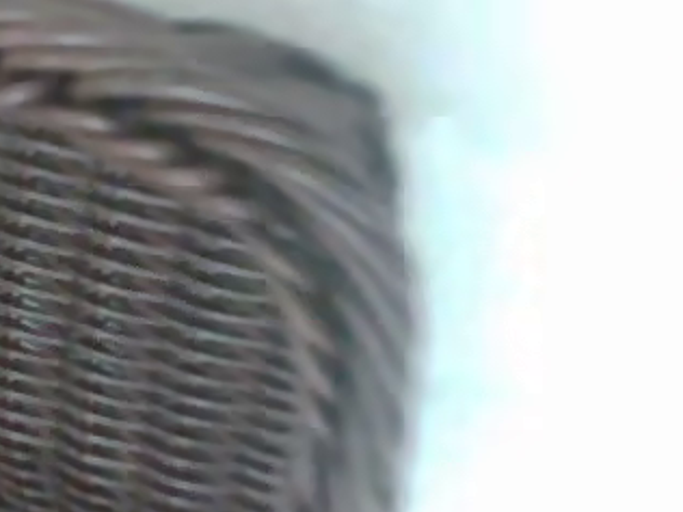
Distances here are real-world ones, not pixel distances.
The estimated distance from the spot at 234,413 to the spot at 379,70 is 9.0 cm.
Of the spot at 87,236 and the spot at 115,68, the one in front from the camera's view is the spot at 115,68.
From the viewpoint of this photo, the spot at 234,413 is 30.6 cm away.
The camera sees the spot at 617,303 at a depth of 26.7 cm.
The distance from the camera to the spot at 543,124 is 26.0 cm.
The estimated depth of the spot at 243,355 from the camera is 29.7 cm.
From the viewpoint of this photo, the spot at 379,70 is 26.8 cm away.
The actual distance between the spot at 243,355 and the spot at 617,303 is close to 8.4 cm.
